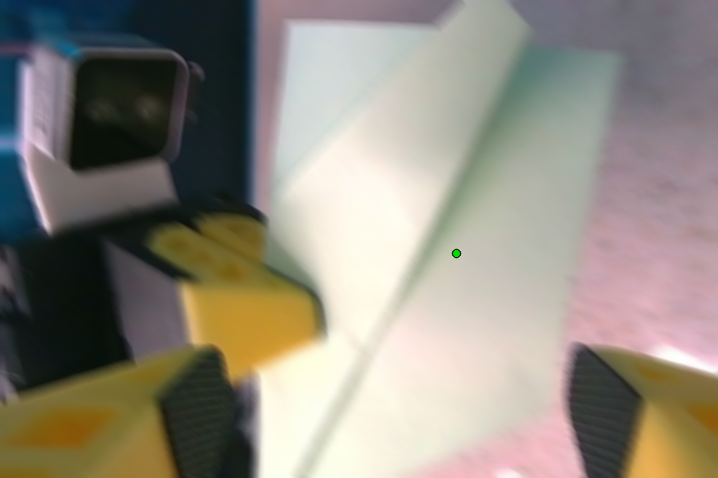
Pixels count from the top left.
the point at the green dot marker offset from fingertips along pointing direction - 0.046 m
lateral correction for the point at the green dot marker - right
